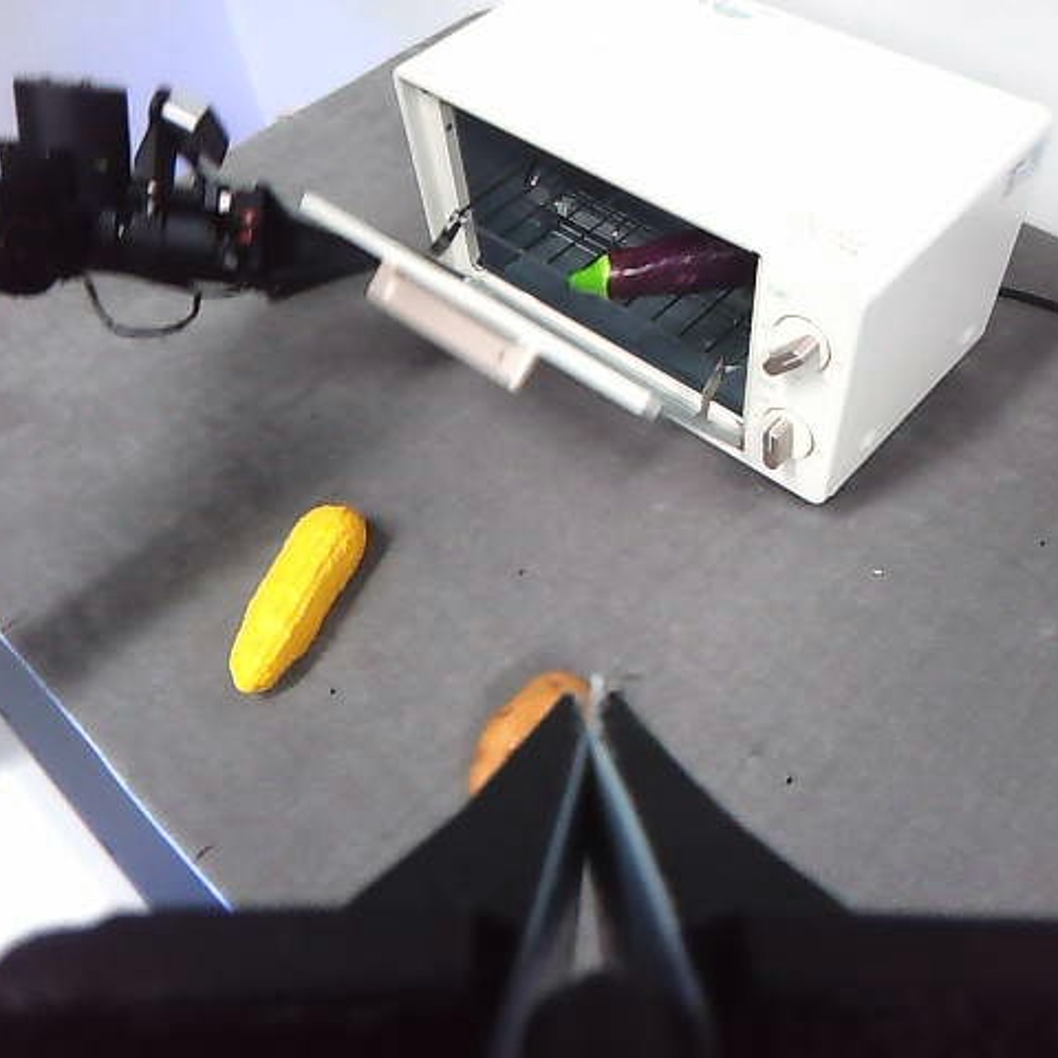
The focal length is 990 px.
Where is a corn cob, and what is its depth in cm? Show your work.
Pixel: (298, 596)
Edge pixels: (238, 691), (351, 509)
Span in the image = √((351 − 238)² + (691 − 509)²) = 214 px
Physical span ≈ 13.1 cm
Distance from the camera = focal length × physical span ÷ span in the image = 990 × 13.1 ÷ 214 = 60.6 cm
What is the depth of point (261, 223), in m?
0.638
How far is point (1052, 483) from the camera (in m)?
0.675
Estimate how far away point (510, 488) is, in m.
0.693
